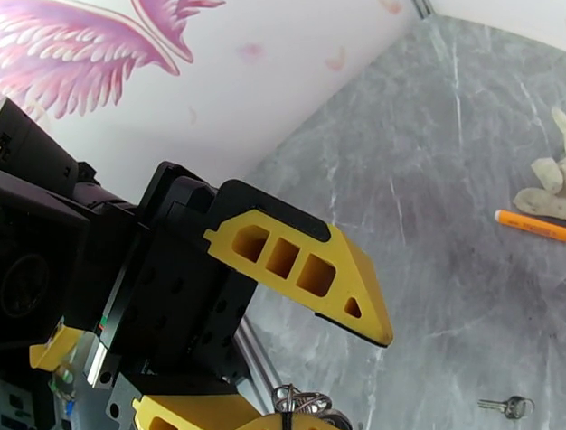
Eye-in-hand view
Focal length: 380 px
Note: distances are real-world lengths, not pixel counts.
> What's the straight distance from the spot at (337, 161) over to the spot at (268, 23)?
31.4cm
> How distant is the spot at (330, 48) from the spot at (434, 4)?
I'd say 28.9cm.
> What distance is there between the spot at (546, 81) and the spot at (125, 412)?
~66.2cm
